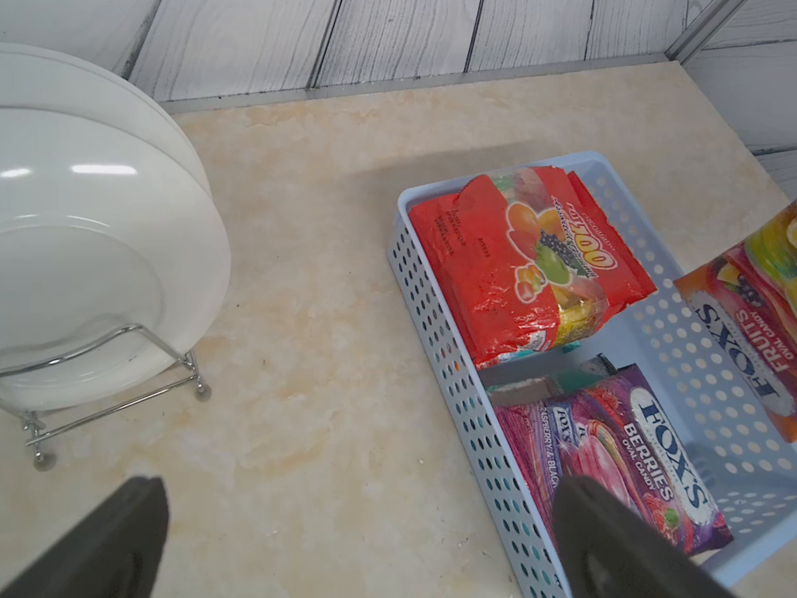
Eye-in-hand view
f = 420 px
Input: By how much, and which way, is the red candy bag at [536, 269] off to the side of the gripper, in cm? Reply in plain English.
Output: My estimate is 14.5 centimeters right.
Input: How far ahead along the tool axis is the red candy bag at [536, 269] from the TCP, in cm? Reply in plain English.
Output: 22.1 centimeters ahead.
